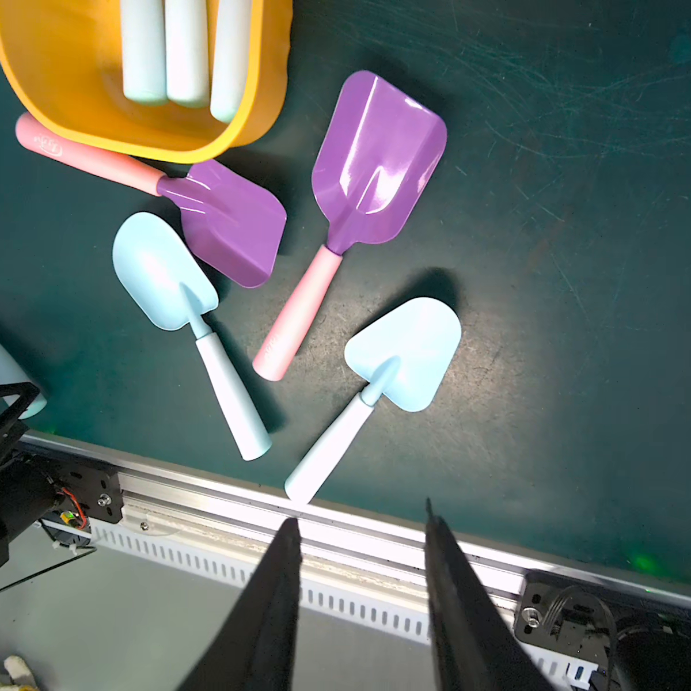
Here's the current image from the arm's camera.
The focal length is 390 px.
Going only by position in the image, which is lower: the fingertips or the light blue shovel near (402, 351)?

In the image, the fingertips appear lower than the light blue shovel near (402, 351).

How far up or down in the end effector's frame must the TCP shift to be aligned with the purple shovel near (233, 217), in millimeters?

For the arm to point straight at the purple shovel near (233, 217), its up/down shift in the gripper frame is 31mm up.

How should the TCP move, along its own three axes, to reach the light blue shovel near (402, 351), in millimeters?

The gripper should go 32mm to the right, 49mm down and 177mm forward.

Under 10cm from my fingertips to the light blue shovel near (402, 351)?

No

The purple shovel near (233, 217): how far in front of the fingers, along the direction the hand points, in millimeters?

211mm in the pointing direction.

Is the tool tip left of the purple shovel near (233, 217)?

No

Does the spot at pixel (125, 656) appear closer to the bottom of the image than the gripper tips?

Yes.

